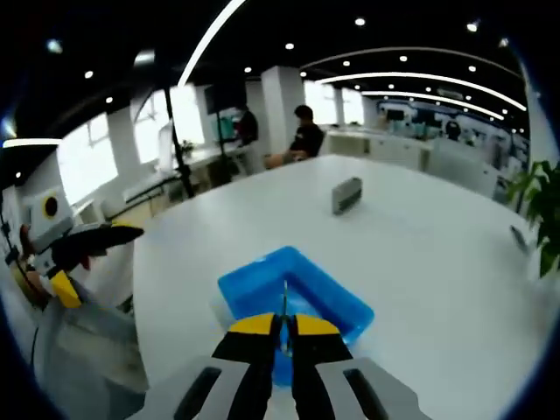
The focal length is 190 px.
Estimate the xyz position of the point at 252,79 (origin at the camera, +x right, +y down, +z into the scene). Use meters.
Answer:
(-0.719, -3.487, 3.437)

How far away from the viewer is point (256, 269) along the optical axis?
10.24 inches

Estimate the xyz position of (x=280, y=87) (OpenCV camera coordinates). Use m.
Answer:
(-0.036, -2.689, 2.932)

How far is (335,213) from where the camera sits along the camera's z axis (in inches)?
17.96

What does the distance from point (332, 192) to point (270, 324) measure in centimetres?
39.4

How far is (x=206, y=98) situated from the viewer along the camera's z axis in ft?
5.14

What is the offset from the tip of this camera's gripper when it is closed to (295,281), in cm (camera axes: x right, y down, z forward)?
(1.6, 2.8, 15.5)

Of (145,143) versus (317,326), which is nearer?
(317,326)

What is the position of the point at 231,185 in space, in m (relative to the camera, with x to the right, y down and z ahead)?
(-0.223, -0.170, 0.783)

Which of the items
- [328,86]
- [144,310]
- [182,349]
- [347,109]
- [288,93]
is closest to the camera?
[182,349]

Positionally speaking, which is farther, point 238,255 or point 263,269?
point 238,255

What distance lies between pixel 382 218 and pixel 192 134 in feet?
13.73

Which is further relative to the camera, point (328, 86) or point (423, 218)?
point (328, 86)

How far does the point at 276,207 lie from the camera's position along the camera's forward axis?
0.53 m

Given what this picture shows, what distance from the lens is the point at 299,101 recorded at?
3.33 m

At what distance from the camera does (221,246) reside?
39.3cm

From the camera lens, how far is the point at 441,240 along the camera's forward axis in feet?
1.00

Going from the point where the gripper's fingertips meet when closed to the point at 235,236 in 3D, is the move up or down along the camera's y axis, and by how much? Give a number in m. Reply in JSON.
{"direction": "up", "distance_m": 0.032}

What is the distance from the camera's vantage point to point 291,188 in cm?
65.1

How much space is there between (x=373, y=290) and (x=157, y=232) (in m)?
0.58

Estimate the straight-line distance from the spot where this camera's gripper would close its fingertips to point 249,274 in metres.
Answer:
0.14

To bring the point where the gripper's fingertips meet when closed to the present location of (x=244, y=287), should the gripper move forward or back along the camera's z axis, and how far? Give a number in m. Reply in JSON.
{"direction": "forward", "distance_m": 0.132}

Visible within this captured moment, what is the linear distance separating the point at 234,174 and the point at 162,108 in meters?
2.61

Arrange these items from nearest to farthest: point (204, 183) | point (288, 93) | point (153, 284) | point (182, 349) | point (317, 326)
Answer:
point (317, 326), point (182, 349), point (153, 284), point (204, 183), point (288, 93)

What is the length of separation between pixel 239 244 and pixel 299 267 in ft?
0.57

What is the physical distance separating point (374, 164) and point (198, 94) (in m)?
4.08

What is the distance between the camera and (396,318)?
0.20m
